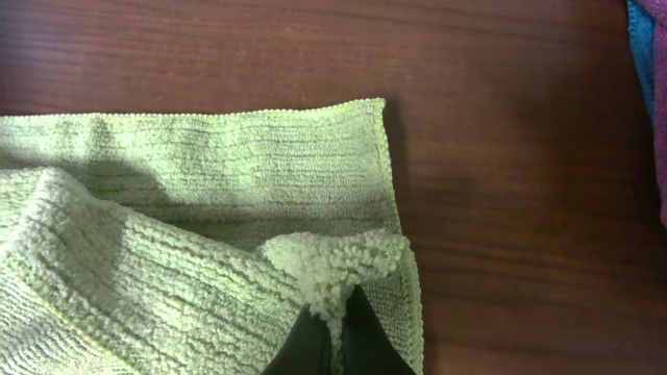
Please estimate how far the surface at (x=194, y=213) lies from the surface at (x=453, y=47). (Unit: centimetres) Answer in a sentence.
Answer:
Going straight from the surface at (x=194, y=213) to the surface at (x=453, y=47) covers 14.8cm.
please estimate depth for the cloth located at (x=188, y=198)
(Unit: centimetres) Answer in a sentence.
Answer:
The photo places the cloth located at (x=188, y=198) at a depth of 15.2cm.
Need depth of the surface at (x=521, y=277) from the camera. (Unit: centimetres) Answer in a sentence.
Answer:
The distance from the camera to the surface at (x=521, y=277) comes out to 13.7cm.
